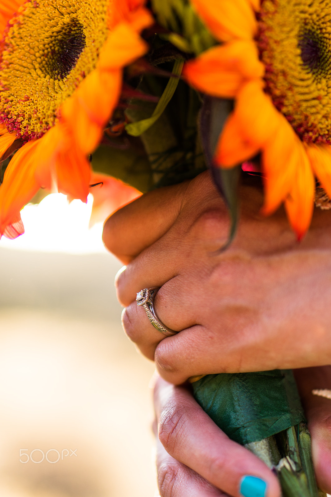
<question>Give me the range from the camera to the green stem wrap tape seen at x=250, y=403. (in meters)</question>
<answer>0.266 meters</answer>
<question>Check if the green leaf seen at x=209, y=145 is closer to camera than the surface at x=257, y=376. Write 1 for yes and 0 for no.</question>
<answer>1</answer>
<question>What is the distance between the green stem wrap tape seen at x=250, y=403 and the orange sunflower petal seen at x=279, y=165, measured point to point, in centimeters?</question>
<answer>10.8 centimeters</answer>
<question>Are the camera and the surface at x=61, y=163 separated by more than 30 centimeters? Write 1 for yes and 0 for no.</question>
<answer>0</answer>
